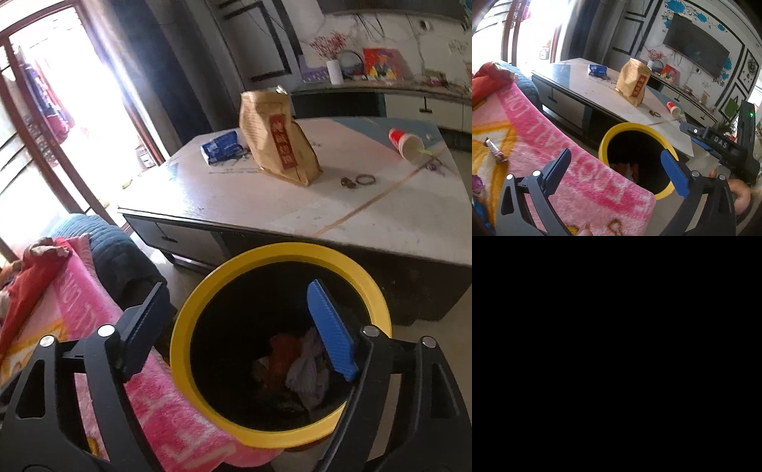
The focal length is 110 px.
Need the closer of pixel (563, 77) and the pink blanket at pixel (584, 174) to the camera. Answer: The pink blanket at pixel (584, 174)
Need the closer of pixel (649, 193) and pixel (679, 90) to the camera. Answer: Pixel (649, 193)
Need the closer of pixel (548, 151) and pixel (586, 56) to the camera. Answer: Pixel (548, 151)
Need the closer of pixel (629, 83) and pixel (576, 35) to the camera. Answer: Pixel (629, 83)
What's the length of the vector from pixel (576, 35) to pixel (629, 83), in cm? Answer: 141.9 cm
In the actual world, the pink blanket at pixel (584, 174) is how far from pixel (548, 151), in cm? Answer: 7.8 cm
Give me the direct distance from pixel (563, 77) to pixel (586, 56). Report lengths in cm. Answer: 141.5 cm
What is the direct line distance between pixel (679, 90) and pixel (649, 193), in cm? Answer: 190.9 cm
